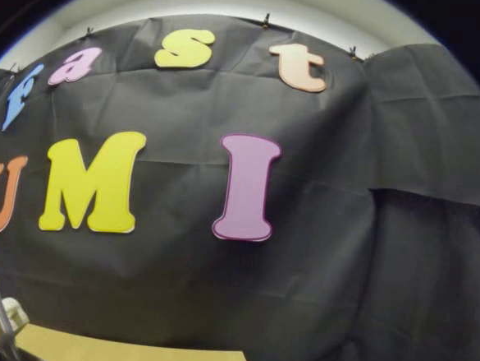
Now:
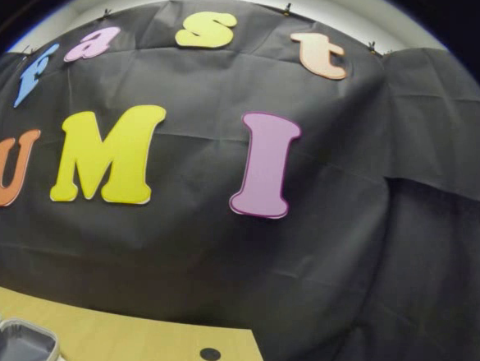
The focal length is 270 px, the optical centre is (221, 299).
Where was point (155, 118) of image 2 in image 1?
[136, 145]
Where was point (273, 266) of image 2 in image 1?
[261, 288]
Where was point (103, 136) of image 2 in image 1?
[87, 164]
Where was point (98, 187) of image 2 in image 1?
[84, 216]
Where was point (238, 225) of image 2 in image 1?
[222, 249]
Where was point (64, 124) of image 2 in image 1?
[49, 152]
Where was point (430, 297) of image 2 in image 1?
[421, 308]
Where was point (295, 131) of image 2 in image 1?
[275, 150]
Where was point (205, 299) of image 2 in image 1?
[195, 323]
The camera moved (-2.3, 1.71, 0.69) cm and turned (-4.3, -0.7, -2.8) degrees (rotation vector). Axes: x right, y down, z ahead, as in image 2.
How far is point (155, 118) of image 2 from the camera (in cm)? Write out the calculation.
In image 1: (136, 145)
Lens distortion: too large to triangulate
Depth by eye: about 55.3 cm
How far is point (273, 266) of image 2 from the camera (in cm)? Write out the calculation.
In image 1: (261, 288)
Lens distortion: small
Without the rotation = (261, 288) rotated by (4.3, 0.7, 2.8) degrees = (266, 270)
Disparity in x = 266 - 273 = -7 px, too small to triangulate
Depth by eye: about 76.6 cm
